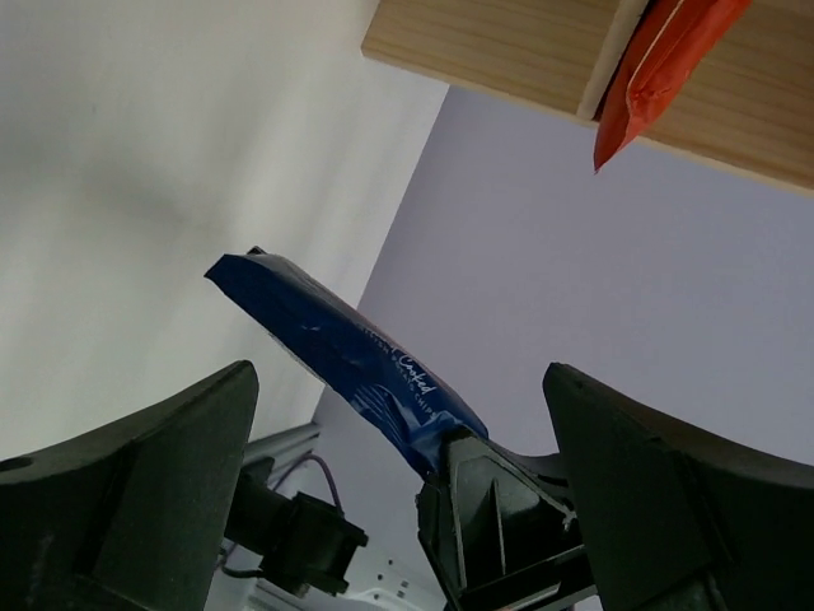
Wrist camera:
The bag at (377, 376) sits 18 centimeters from the camera.
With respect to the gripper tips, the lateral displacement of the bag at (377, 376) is 1 centimeter left.
